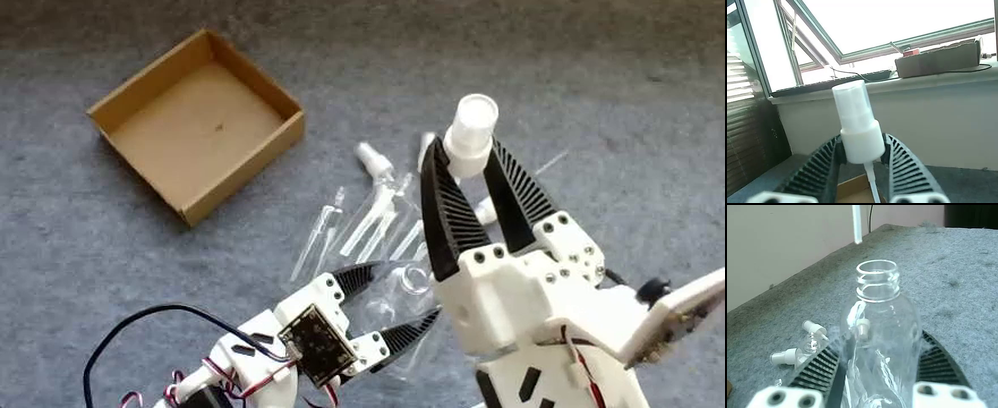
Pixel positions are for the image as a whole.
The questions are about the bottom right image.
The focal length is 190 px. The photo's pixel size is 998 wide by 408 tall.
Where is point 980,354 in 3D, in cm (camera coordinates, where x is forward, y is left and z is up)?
(22.9, -14.1, -5.8)

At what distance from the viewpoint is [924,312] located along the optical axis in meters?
0.31

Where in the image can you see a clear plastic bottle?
[879, 332]

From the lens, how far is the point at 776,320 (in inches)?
14.90

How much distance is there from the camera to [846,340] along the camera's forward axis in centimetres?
12.3

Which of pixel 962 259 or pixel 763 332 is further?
pixel 962 259

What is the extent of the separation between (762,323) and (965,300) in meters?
0.37

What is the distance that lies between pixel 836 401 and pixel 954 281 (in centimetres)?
33.7

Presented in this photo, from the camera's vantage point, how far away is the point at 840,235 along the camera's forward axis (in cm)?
59.8

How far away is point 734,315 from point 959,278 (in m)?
0.48

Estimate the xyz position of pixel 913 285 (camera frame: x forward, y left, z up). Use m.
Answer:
(0.381, -0.102, 0.041)

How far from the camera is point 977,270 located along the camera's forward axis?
0.37 metres

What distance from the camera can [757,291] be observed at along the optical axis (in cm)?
45.2

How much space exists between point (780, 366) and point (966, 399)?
10.30 inches

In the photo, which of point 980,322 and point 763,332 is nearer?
point 980,322

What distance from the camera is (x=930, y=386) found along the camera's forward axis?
77 millimetres

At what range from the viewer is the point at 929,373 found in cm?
9.4

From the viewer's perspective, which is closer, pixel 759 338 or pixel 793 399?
pixel 793 399
